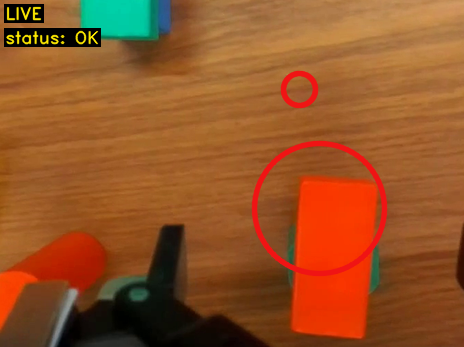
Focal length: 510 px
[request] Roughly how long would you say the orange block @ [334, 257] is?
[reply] 61 millimetres
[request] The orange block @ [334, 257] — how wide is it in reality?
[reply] 28 millimetres
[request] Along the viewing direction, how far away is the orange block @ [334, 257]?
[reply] 191 millimetres
